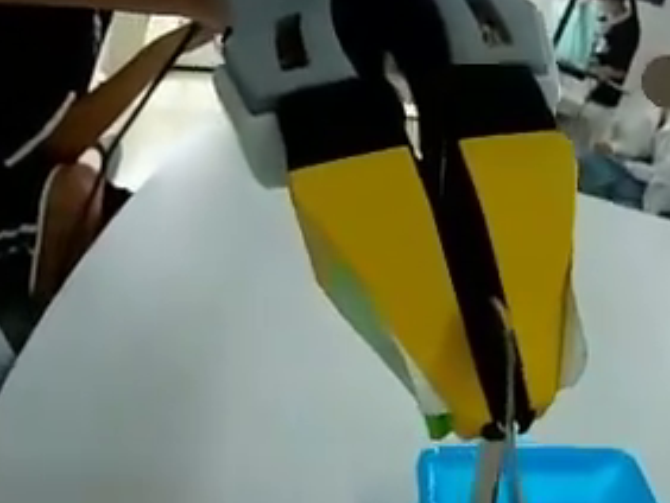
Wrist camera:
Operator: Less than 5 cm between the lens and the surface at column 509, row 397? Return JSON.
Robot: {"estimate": false}
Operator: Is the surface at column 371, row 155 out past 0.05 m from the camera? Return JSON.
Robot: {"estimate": true}
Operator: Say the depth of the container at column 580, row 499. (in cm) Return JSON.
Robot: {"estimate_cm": 23}
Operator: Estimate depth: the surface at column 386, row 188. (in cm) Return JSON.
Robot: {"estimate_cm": 9}
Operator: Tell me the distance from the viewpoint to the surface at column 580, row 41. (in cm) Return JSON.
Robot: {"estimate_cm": 166}
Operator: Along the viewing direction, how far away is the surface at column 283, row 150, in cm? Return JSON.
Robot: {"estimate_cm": 10}
